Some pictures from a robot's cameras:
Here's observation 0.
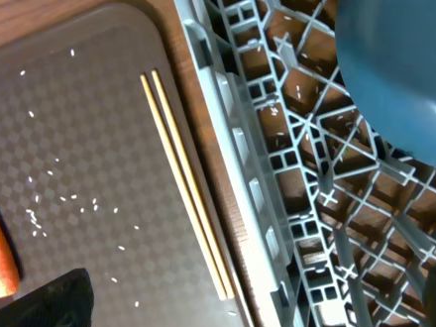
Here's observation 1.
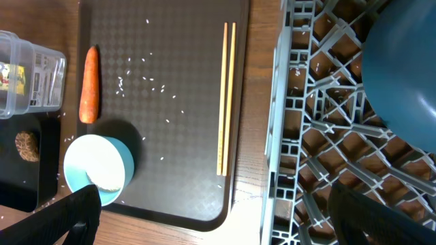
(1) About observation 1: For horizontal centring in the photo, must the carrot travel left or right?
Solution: right
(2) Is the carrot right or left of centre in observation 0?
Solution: left
